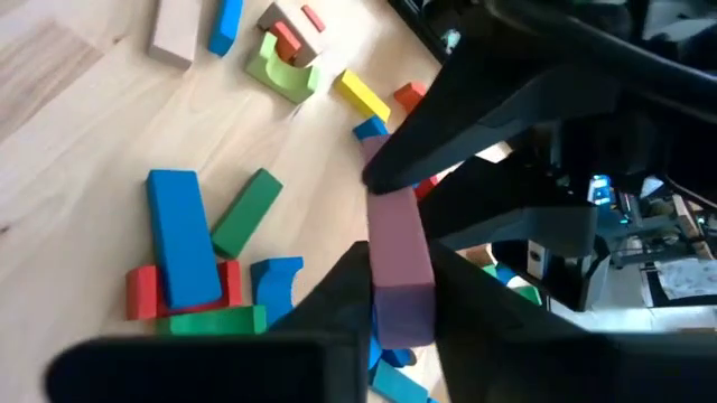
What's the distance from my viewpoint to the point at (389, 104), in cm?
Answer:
Close to 46.5 cm.
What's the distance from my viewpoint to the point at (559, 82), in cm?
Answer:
Close to 10.7 cm.
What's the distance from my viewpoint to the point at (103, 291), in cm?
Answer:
Close to 21.3 cm.
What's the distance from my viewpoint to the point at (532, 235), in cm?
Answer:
Close to 14.2 cm.
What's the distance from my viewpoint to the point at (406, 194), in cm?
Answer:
Close to 10.9 cm.
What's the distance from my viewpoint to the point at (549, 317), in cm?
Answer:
Close to 6.3 cm.
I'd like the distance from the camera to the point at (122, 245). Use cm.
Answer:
Maybe 22.6 cm.
